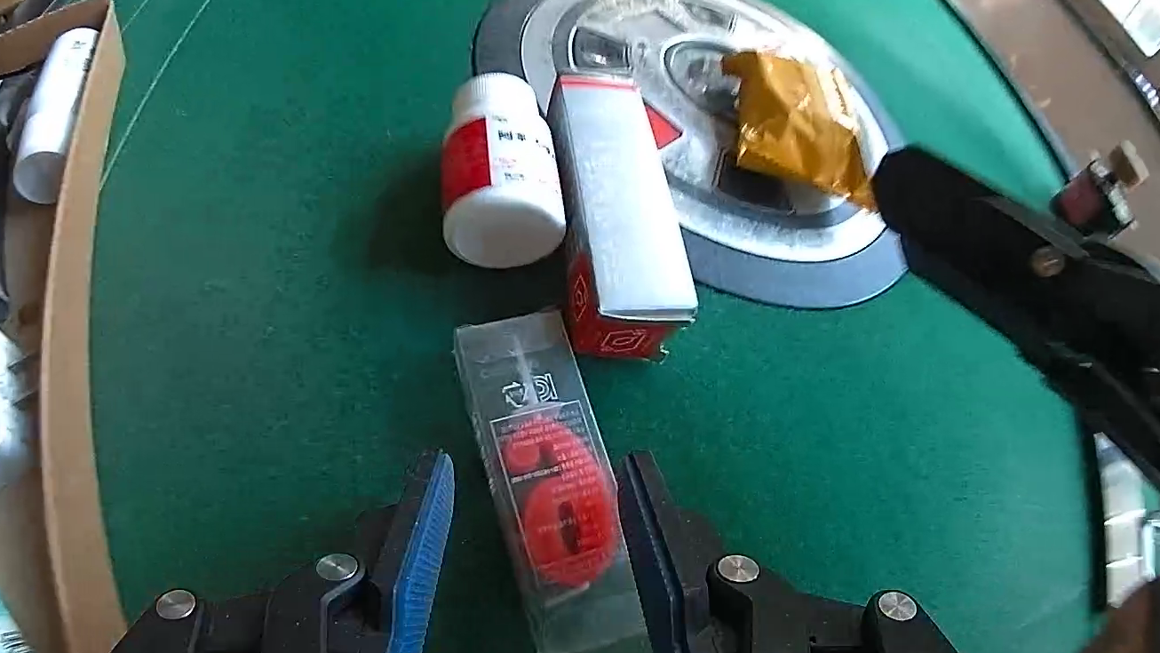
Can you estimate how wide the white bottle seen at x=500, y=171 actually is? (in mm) Side to side, the width of the white bottle seen at x=500, y=171 is about 33 millimeters.
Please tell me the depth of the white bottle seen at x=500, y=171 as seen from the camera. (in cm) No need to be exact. The white bottle seen at x=500, y=171 appears at a camera distance of 14 centimeters.
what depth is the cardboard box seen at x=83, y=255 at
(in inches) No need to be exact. In camera coordinates, the cardboard box seen at x=83, y=255 has a depth of 5 inches.
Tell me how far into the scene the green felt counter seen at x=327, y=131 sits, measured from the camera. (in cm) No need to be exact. The camera is separated from the green felt counter seen at x=327, y=131 by 18 centimeters.
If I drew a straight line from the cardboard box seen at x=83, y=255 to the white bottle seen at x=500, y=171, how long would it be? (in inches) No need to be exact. The distance from the cardboard box seen at x=83, y=255 to the white bottle seen at x=500, y=171 is 6 inches.
